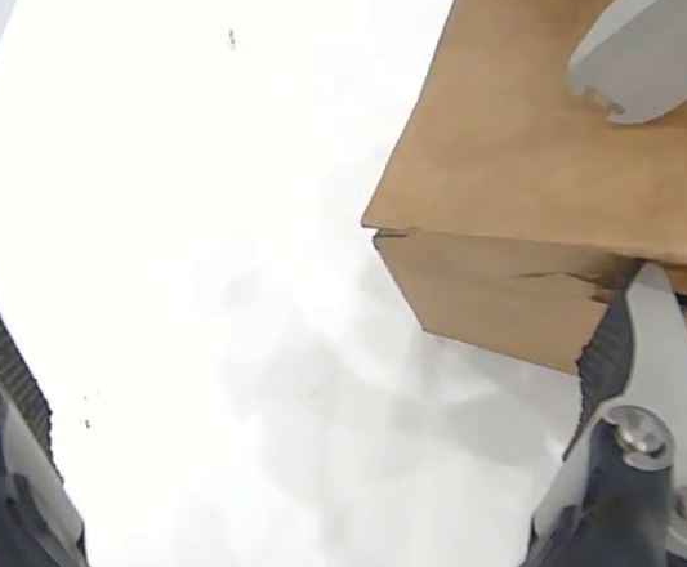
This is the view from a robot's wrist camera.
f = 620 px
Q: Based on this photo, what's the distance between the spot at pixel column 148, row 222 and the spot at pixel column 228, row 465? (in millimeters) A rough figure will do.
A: 107
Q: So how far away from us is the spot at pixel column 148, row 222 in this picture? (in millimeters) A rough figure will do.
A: 259
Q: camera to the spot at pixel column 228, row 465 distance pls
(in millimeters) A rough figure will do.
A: 224
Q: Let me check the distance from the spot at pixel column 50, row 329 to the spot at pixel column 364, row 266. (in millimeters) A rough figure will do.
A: 141
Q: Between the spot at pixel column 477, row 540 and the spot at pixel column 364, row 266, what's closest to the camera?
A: spot at pixel column 477, row 540
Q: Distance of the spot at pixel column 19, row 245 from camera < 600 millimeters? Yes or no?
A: Yes.
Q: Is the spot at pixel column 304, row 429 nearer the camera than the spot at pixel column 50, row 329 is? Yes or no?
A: Yes.
